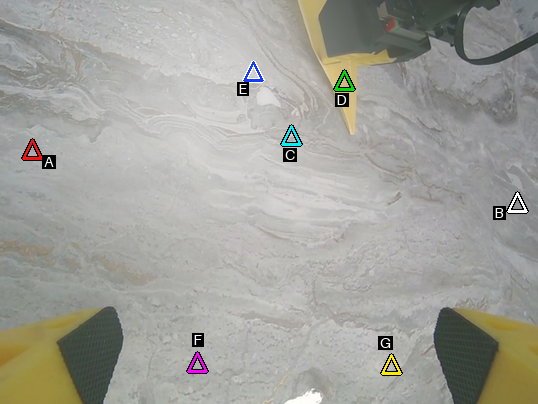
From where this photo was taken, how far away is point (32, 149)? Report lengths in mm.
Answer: 179
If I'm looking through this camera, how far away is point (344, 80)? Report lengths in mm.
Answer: 297
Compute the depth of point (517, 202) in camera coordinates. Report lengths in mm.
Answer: 415
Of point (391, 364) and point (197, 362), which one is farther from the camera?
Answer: point (391, 364)
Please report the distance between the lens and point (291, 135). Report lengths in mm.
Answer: 270
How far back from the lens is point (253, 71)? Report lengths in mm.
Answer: 270
